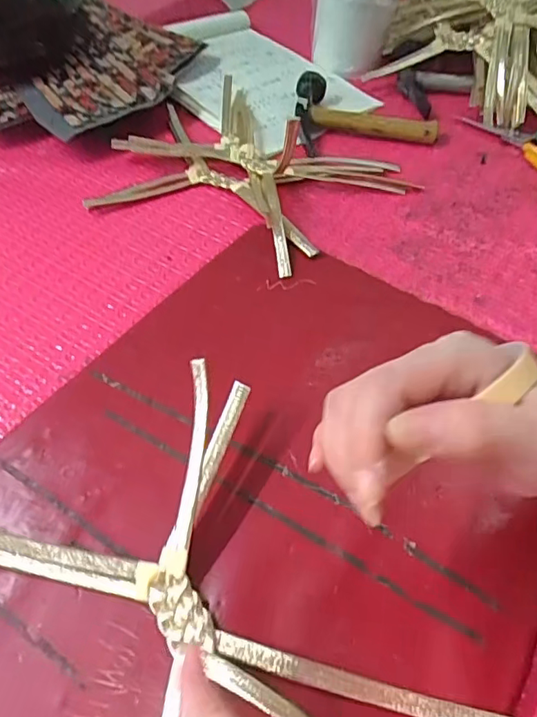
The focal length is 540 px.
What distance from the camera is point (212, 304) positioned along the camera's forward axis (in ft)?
1.354

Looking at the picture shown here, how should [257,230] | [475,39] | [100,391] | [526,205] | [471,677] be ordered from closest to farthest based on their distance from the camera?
[471,677] < [100,391] < [257,230] < [526,205] < [475,39]

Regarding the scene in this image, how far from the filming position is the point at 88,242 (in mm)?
486

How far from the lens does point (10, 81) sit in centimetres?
56.8

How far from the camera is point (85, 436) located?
0.337 m

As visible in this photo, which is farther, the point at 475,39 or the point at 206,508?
the point at 475,39

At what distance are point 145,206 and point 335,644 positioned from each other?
41.0cm

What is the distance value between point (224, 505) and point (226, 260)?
8.21 inches

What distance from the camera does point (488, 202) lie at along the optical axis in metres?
0.539

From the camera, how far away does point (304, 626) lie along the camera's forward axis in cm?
27.5

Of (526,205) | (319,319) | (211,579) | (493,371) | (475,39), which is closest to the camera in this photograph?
(493,371)

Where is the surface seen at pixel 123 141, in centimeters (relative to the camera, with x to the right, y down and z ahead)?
(-14.4, -21.6, 54.2)

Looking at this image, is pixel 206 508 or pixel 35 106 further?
pixel 35 106

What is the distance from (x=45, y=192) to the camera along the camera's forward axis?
0.532m

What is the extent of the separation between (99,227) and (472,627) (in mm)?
426

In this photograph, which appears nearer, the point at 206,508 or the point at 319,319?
the point at 206,508

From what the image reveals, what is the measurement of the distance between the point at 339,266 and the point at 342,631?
0.893ft

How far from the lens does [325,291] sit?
424mm

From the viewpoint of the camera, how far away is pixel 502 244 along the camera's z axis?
1.625ft

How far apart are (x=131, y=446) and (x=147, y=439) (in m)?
0.010

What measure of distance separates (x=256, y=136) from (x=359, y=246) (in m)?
0.213

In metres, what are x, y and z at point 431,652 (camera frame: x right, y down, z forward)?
(0.079, 0.144, 0.266)

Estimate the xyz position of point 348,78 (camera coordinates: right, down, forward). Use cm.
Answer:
(10.1, -35.3, 68.6)
